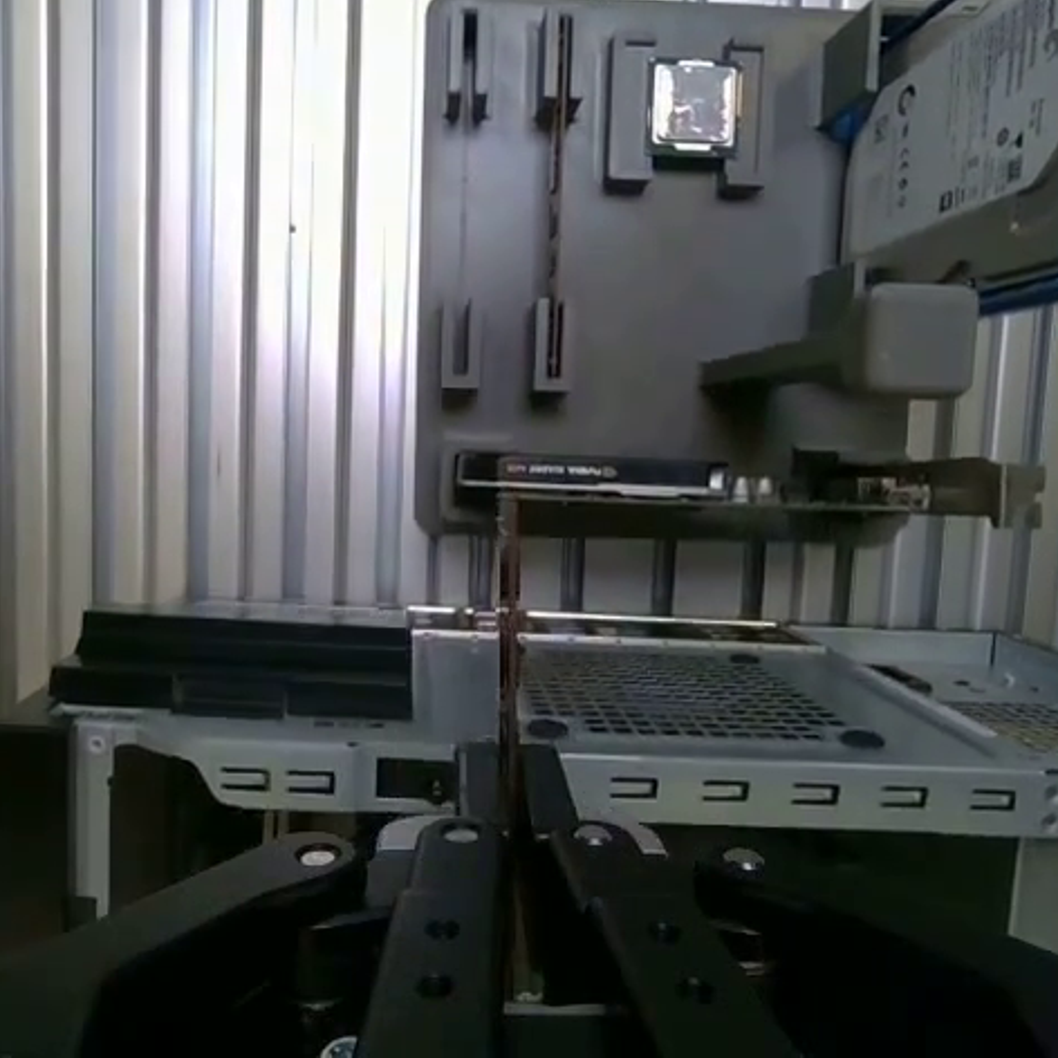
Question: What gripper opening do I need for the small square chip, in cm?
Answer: 3.4

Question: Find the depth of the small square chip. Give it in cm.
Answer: 34.0

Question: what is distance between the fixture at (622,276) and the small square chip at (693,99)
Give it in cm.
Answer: 7.1

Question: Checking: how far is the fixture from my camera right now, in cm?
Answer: 35.8

